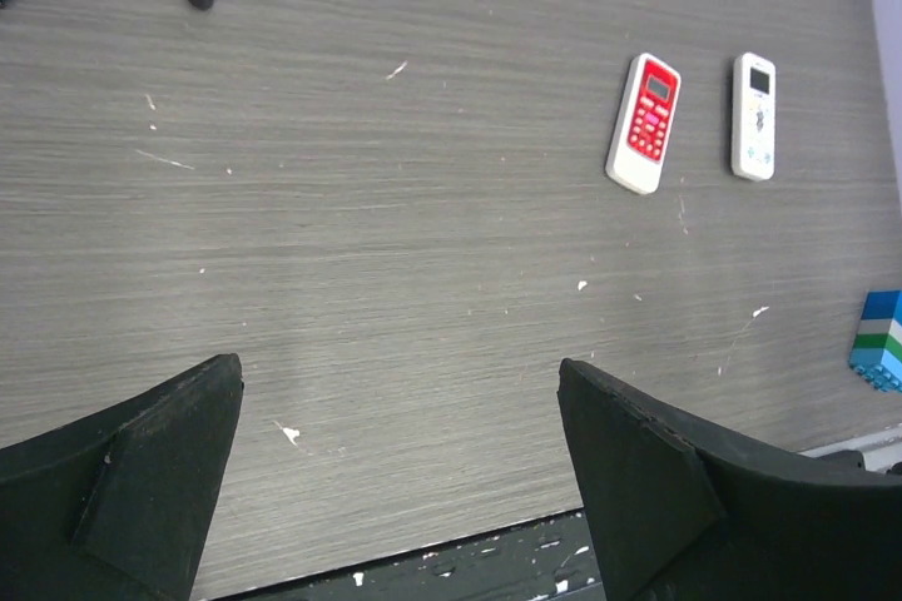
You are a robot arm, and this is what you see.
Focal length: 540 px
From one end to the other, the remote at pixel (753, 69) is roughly 136 millimetres.
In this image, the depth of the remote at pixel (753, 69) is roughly 564 millimetres.
